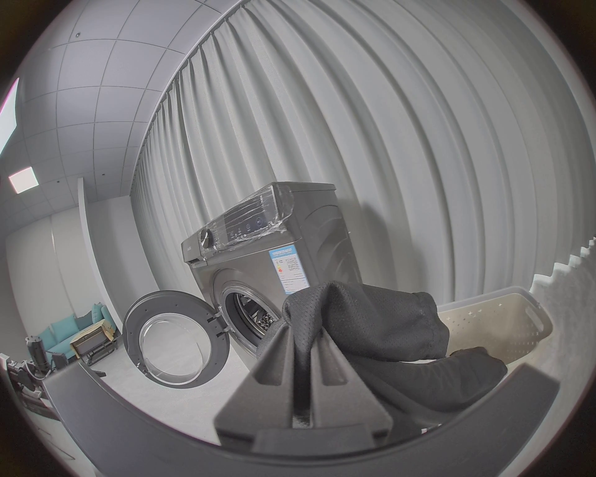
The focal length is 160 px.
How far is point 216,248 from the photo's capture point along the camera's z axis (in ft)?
1.450

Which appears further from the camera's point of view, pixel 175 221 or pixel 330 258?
pixel 175 221

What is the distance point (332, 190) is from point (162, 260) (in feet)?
10.168

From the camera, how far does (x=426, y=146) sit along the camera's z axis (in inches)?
20.89

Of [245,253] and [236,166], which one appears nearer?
[245,253]

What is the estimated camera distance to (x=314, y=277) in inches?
13.33

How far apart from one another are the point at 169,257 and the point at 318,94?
109.22 inches

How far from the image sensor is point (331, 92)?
61.2 cm

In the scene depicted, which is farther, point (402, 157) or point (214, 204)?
point (214, 204)

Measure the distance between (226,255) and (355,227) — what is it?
0.609 metres

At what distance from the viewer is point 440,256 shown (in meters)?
0.608

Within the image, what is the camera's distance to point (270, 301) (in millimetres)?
415

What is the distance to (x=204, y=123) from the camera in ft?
3.492

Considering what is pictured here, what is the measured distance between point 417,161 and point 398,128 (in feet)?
0.572

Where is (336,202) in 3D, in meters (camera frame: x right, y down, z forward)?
(0.148, -0.135, 0.609)

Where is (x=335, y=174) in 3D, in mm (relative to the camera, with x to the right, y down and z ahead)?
(184, -310, 752)

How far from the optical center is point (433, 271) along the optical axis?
2.165 ft
